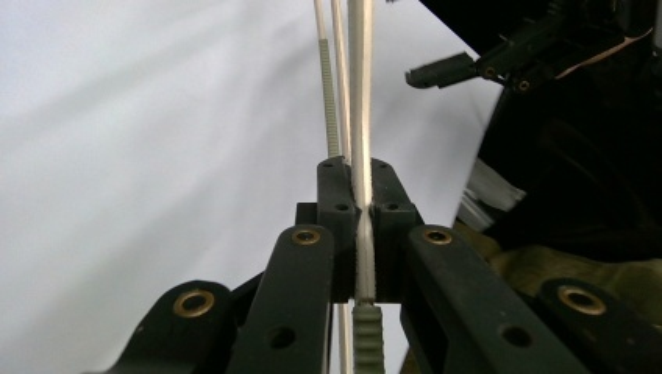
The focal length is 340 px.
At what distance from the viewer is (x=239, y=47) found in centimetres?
26.4

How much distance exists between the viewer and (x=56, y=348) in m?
0.14

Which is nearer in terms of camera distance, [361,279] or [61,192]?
[361,279]

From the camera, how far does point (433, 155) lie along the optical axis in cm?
33.4

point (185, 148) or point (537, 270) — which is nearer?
point (185, 148)

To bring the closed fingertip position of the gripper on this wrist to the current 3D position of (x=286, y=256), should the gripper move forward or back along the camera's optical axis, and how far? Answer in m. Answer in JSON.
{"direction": "back", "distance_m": 0.037}

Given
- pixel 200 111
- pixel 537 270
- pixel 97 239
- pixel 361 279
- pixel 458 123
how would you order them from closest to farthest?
pixel 361 279, pixel 97 239, pixel 200 111, pixel 537 270, pixel 458 123

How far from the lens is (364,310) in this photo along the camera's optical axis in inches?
3.22

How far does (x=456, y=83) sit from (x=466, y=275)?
6.34 inches

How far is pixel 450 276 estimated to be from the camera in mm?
64

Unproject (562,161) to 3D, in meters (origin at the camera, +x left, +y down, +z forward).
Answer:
(-0.308, -0.035, 0.448)

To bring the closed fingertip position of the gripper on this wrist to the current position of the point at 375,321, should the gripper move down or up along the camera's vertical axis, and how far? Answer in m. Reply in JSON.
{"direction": "down", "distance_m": 0.037}

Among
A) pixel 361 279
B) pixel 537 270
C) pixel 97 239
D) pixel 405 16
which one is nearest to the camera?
pixel 361 279

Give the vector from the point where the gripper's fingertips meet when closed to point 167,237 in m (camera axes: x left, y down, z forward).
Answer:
(0.091, 0.031, 0.072)

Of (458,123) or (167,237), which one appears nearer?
(167,237)

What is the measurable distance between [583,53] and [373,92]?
177 mm

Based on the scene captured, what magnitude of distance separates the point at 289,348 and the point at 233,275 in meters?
0.15

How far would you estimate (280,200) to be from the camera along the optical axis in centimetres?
22.5

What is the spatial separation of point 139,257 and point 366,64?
150mm

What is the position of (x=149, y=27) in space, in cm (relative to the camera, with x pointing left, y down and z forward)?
(12.5, -11.0, 23.0)

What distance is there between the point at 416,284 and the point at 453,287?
1.7 cm

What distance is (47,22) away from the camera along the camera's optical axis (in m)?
0.20

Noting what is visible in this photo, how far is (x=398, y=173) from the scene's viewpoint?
295 mm

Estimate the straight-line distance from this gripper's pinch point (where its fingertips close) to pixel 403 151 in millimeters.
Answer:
215

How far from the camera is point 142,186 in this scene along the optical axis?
0.18 m

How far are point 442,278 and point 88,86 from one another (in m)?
0.22

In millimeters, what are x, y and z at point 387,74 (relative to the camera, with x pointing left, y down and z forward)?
(-59, -119, 355)
